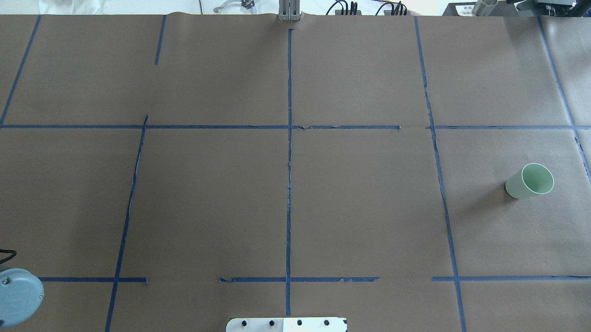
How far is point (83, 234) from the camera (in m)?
0.788
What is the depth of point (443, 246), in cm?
78.7
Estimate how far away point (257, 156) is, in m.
0.862
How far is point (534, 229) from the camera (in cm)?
80.1
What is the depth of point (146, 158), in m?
0.860
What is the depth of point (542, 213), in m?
0.821
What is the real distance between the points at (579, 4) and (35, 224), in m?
1.799
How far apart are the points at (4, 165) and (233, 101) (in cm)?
62.0
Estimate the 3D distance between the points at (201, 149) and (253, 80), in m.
0.257
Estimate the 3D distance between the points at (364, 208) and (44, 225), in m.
0.794
